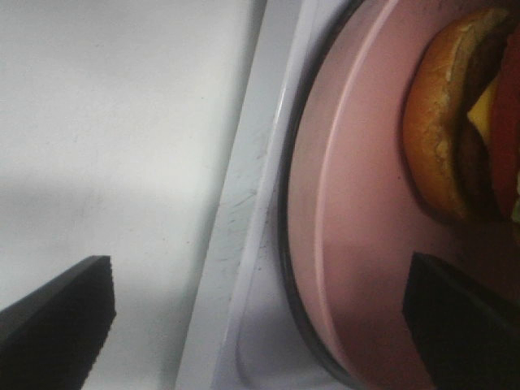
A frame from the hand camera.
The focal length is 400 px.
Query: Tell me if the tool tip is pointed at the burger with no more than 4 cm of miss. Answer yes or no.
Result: no
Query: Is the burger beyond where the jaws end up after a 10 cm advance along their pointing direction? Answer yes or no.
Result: no
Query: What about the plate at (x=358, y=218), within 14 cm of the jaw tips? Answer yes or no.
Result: yes
